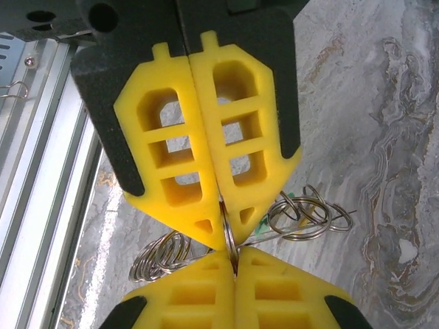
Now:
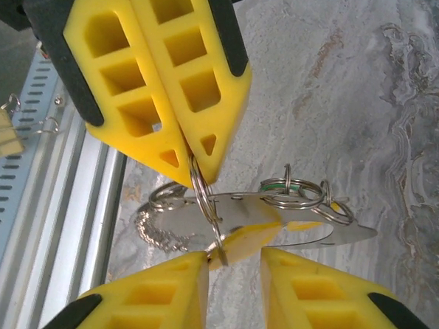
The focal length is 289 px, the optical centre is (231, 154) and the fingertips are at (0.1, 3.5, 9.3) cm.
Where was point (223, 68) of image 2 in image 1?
[275, 151]
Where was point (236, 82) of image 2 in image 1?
[284, 164]
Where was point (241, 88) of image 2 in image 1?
[288, 168]
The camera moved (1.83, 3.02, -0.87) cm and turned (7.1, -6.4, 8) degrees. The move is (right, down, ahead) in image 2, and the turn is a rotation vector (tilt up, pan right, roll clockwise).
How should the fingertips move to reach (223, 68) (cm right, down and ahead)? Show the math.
In image 1: (275, 151)
Lens distortion: small
Without the rotation = (275, 151) rotated by (-7.1, 6.4, -8) degrees = (311, 179)
Disparity in y = 179 - 68 = 111 px
Pixels from centre = 179 - 154 = 25 px
Depth = (focal length * move down - pixels from centre * move ahead) / disparity = (289 * 3.02 - 25 * (-0.87)) / 111 = (872.78 - (-21.75)) / 111 = 894.53 / 111 = 8.1 cm
Right of the camera = (x - centre x) * depth / focal length = (223 - 231) * 8.1 / 289 = -0.2 cm
Down from the camera = (y - centre y) * depth / focal length = (68 - 154) * 8.1 / 289 = -2.4 cm
From the fingertips = (right, down, depth) - fingertips = (-0.2, -2.4, 8.1) - (0.1, 3.5, 9.3) = (-0.3, -5.9, -1.2) cm
Between the fingers? no
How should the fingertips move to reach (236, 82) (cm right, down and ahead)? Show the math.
In image 1: (284, 164)
Lens distortion: small
Without the rotation = (284, 164) rotated by (-7.1, 6.4, -8) degrees = (322, 191)
Disparity in y = 191 - 82 = 109 px
Pixels from centre = 191 - 154 = 37 px
Depth = (focal length * move down - pixels from centre * move ahead) / disparity = (289 * 3.02 - 37 * (-0.87)) / 109 = (872.78 - (-32.19)) / 109 = 904.97 / 109 = 8.3 cm
Right of the camera = (x - centre x) * depth / focal length = (236 - 231) * 8.3 / 289 = 0.1 cm
Down from the camera = (y - centre y) * depth / focal length = (82 - 154) * 8.3 / 289 = -2.1 cm
From the fingertips = (right, down, depth) - fingertips = (0.1, -2.1, 8.3) - (0.1, 3.5, 9.3) = (0.0, -5.6, -1.0) cm
Between the fingers? no
